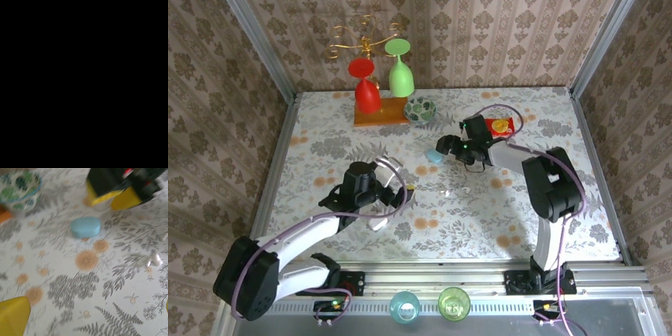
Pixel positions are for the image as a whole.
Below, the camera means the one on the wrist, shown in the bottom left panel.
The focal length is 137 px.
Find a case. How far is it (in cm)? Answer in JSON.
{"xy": [85, 227], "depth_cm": 26.4}
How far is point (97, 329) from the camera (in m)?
0.189
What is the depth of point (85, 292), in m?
0.219
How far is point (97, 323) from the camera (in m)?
0.194
